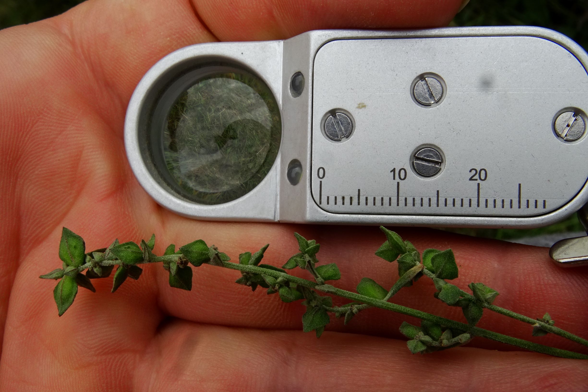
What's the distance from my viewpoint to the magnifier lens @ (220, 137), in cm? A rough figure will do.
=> roughly 9 centimetres
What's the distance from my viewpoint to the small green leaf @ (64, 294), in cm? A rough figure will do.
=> roughly 7 centimetres
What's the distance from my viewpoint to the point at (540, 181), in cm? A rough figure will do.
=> roughly 8 centimetres
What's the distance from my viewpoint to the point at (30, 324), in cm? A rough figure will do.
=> roughly 8 centimetres
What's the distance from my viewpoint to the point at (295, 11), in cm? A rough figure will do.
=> roughly 8 centimetres
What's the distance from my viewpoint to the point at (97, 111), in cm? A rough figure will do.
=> roughly 9 centimetres
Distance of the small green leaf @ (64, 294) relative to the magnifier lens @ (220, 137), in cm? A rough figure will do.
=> roughly 3 centimetres
